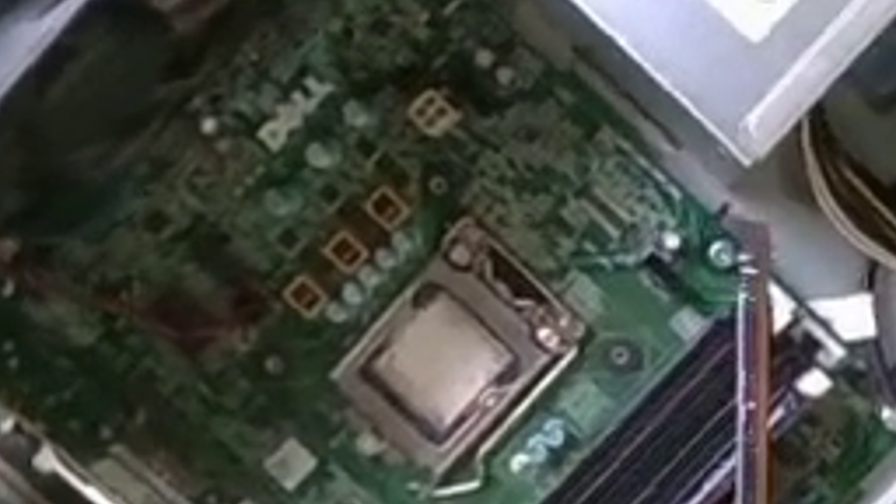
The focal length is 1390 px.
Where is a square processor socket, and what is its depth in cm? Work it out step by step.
Position in the image: (481, 334)
Edges: (376, 432), (534, 273)
Size in the image = √((534 - 376)² + (432 - 273)²) = 224 px
True size ≈ 6.8 cm
Depth = focal length · true size / size in the image = 1390 · 6.8 / 224 = 42.2 cm
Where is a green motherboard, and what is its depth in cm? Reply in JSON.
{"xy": [362, 299], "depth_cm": 41.4}
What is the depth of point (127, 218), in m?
0.420
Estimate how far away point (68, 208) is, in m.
0.354
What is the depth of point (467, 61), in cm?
41.1
